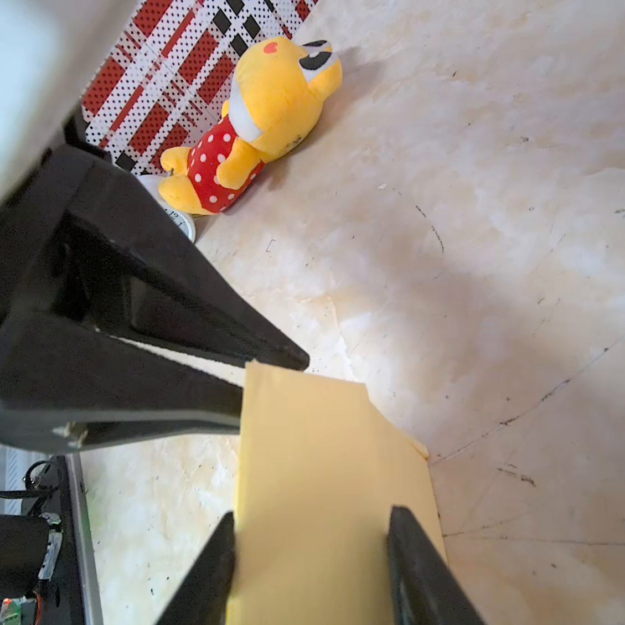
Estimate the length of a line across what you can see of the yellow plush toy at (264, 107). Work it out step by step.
Actual size: about 20.6 cm
Edge pixels: (181, 210), (318, 41)
Apparent size = sqrt((318 - 181)^2 + (210 - 41)^2) = 218 px
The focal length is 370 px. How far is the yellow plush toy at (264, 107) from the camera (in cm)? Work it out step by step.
Distance = focal length * actual size / apparent size = 370 * 20.6 / 218 = 35.0 cm
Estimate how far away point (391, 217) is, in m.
0.28
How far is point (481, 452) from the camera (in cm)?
18.3
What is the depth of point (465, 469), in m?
0.18
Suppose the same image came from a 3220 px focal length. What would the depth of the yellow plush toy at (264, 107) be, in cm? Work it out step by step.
Distance = focal length * actual size / apparent size = 3220 * 20.6 / 218 = 304.3 cm
